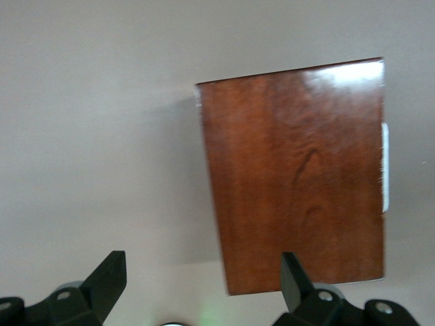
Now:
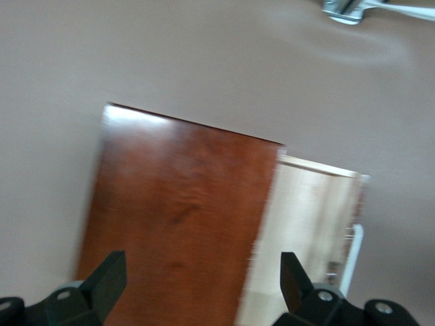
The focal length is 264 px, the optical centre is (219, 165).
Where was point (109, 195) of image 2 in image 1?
[227, 172]
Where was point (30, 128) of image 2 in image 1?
[91, 145]
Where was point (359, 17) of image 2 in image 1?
out of view
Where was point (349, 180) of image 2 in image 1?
out of view
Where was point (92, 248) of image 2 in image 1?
[229, 224]
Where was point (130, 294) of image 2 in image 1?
[277, 250]
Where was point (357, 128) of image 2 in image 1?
[416, 15]
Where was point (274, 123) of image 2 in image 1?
[327, 46]
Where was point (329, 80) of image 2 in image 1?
out of view
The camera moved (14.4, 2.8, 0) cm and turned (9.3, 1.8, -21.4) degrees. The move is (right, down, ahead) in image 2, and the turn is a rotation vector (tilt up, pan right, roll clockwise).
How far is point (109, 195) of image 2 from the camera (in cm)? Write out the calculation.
Match in image 1: (227, 172)
Lens distortion: small
With the camera's turn undone = (227, 172) rotated by (-9.3, -1.8, 21.4) degrees = (208, 215)
Parallax in x = 208 - 109 = 99 px
Pixels from centre = 208 - 219 = -11 px
Depth = (focal length * move right - pixels from centre * move ahead) / parallax = (264 * 14.4 - (-11) * 0) / 99 = (3801.6 - 0) / 99 = 3801.6 / 99 = 38.4 cm
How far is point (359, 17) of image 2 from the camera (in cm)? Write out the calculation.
Match in image 1: out of view, so can't triangulate
Depth by eye ~ 54.9 cm
